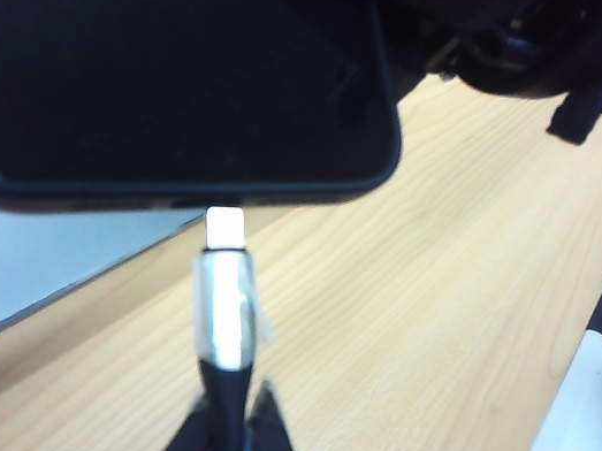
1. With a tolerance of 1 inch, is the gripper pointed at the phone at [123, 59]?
nope
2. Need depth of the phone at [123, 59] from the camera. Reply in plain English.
From the viewpoint of this photo, the phone at [123, 59] is 3 inches away.
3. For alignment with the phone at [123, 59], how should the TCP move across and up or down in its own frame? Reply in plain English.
The alignment correction needed for the phone at [123, 59] in the gripper frame is 1 inch left and 2 inches up.
